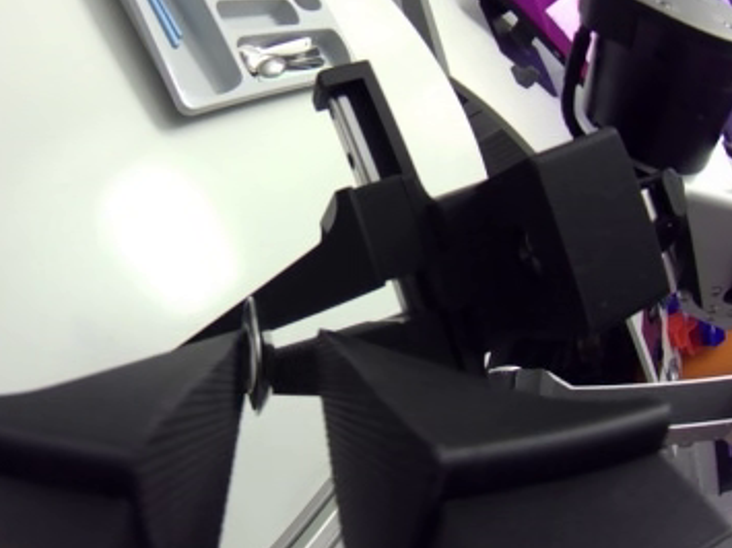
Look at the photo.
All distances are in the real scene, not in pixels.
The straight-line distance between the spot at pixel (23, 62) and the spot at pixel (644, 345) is 160.6 centimetres.
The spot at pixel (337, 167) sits 52.5 centimetres from the camera.
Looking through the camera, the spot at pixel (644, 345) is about 129.1 centimetres away.
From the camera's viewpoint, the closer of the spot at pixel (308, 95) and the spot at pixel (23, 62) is the spot at pixel (23, 62).
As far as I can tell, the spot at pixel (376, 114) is 15.3 centimetres from the camera.
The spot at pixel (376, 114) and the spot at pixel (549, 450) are 13.3 centimetres apart.
